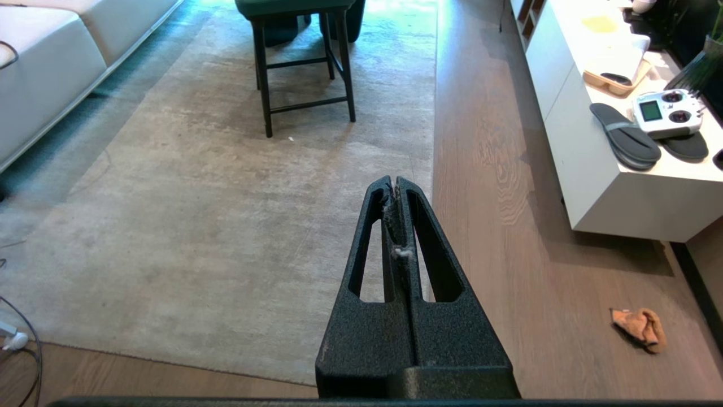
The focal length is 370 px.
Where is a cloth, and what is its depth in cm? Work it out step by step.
Position in the image: (640, 328)
Opposite edges: (631, 336), (652, 310)
Span in pixels = sqrt((652 - 631)^2 + (336 - 310)^2) = 33 px
Real span ≈ 10.5 cm
Depth = focal length * real span / span in pixels = 370 * 10.5 / 33 = 117.7 cm
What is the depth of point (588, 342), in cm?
112.6
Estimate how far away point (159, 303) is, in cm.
118.0
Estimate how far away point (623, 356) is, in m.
1.100
